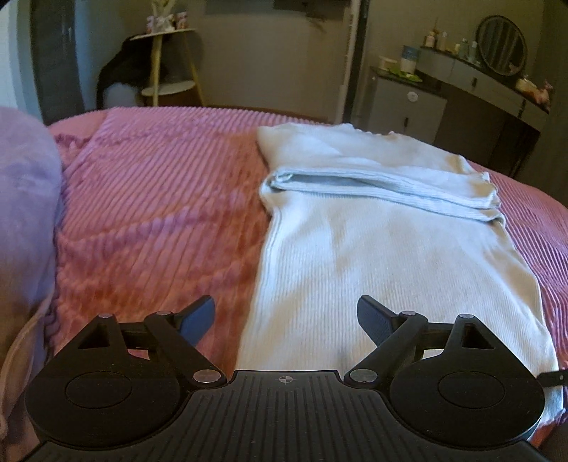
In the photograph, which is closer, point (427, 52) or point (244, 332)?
point (244, 332)

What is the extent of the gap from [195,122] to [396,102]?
1.092m

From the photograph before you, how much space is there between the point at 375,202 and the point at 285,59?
162.2 cm

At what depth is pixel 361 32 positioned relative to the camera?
1062 millimetres

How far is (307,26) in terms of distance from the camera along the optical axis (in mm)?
1302

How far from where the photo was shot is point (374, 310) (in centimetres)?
11.8

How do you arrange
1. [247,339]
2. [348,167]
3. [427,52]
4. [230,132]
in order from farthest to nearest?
[427,52]
[230,132]
[348,167]
[247,339]

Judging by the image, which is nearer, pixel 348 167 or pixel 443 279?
pixel 443 279

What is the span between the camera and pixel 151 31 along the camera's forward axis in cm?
108.2

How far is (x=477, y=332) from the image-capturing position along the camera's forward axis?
73 mm

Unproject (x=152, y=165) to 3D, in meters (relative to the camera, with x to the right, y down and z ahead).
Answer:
(-0.201, -0.105, 0.357)

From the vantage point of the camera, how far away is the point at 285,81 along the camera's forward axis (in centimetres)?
159.4

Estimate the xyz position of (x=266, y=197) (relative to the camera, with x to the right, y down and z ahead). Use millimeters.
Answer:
(-21, -42, 298)

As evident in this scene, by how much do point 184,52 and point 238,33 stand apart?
0.419 meters

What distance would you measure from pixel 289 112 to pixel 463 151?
1.319 metres

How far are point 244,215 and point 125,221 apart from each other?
5.58 inches

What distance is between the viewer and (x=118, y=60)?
50.30 inches

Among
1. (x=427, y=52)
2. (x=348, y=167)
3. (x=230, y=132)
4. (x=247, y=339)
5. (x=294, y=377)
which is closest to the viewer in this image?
(x=294, y=377)

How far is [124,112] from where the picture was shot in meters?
0.506

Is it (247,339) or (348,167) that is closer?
(247,339)

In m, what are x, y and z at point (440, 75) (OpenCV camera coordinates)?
(0.791, -0.814, 1.008)

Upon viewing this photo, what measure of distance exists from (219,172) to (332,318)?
0.247 meters

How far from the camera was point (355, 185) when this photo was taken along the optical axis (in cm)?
31.7
